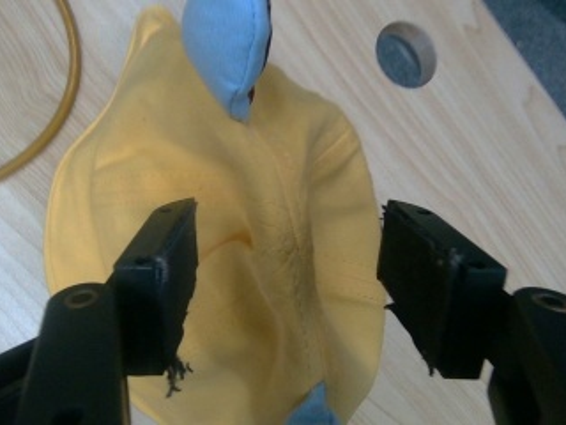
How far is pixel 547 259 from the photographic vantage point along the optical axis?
0.309 metres

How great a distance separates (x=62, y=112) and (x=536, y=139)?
339 millimetres

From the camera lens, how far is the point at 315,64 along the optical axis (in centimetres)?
26.0

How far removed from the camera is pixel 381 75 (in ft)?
0.905

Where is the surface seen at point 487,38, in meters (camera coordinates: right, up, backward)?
(0.156, 0.134, -0.308)

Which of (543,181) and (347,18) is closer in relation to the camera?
(347,18)

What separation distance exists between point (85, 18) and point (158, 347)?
0.221 meters

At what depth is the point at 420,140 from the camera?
281mm

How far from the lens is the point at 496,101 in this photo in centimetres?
30.6

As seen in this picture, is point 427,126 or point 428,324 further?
point 427,126

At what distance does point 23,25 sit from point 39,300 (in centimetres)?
15.4

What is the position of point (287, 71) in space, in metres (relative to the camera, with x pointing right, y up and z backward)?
(0.002, 0.092, -0.253)

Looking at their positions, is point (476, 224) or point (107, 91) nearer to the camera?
point (107, 91)

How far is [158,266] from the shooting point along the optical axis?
68mm

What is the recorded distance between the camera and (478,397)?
0.281 metres

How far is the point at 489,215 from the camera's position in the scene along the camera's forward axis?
0.295 m
